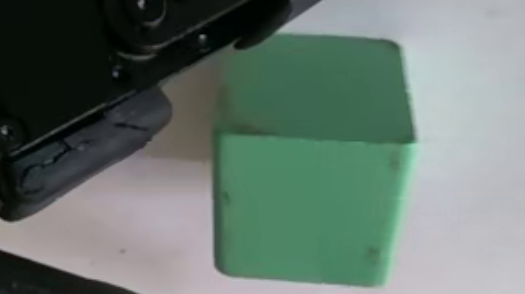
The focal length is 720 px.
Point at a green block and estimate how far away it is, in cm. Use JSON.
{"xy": [311, 126], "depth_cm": 16.1}
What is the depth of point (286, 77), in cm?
17.6
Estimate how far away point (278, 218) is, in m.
0.17
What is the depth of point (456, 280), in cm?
24.8
